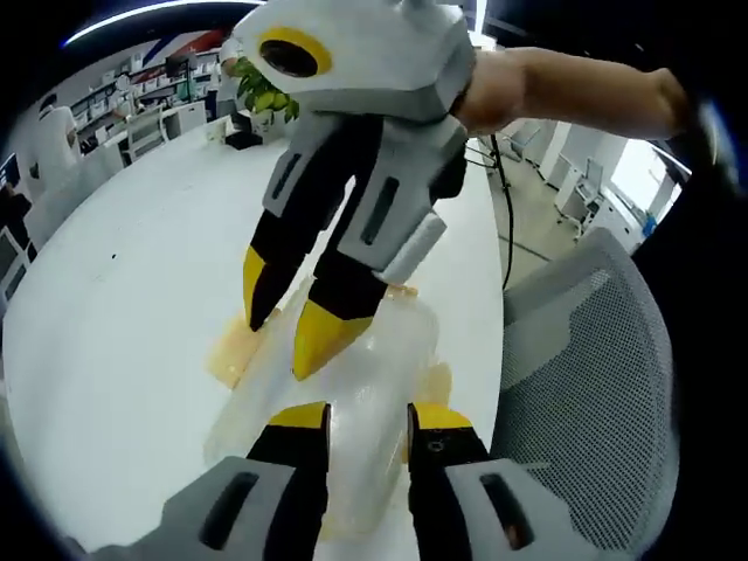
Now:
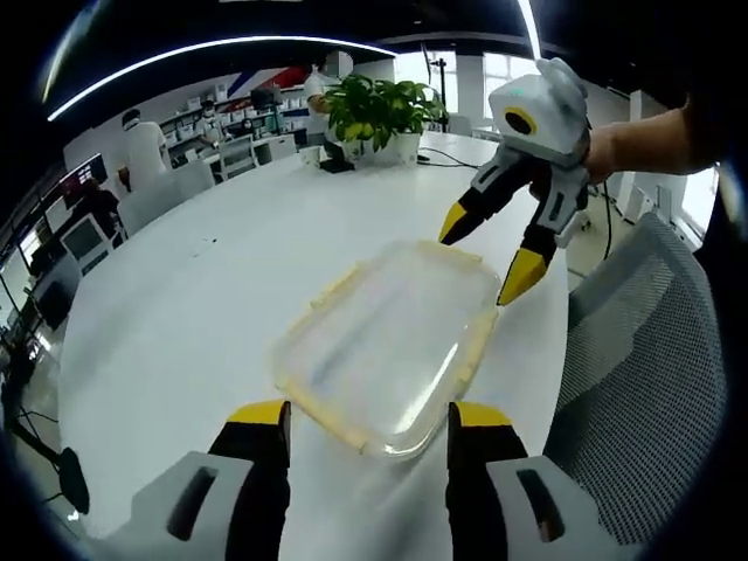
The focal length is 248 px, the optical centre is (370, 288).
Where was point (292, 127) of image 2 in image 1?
[204, 93]
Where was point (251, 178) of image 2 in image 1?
[154, 161]
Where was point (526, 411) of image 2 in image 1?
hidden
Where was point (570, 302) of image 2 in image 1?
[505, 301]
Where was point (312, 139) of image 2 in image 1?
[222, 107]
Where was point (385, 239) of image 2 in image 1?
hidden
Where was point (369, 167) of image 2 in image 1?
[279, 140]
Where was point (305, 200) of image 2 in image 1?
[208, 189]
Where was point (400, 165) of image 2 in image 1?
hidden
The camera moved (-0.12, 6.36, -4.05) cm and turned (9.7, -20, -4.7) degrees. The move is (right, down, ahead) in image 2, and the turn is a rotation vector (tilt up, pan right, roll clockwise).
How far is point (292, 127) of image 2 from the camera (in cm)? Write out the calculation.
In image 1: (204, 93)
Lens distortion: too large to triangulate
Estimated depth ≈ 419.1 cm
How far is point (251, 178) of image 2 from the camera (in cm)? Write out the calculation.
In image 1: (154, 161)
Lens distortion: too large to triangulate
Estimated depth ≈ 79.8 cm
